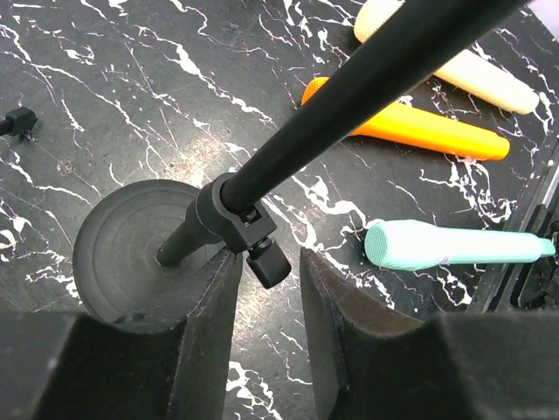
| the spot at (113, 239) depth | 23.6 cm |
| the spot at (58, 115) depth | 24.8 cm |
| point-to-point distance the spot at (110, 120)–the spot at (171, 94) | 5.2 cm |
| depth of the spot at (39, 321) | 3.3 cm |
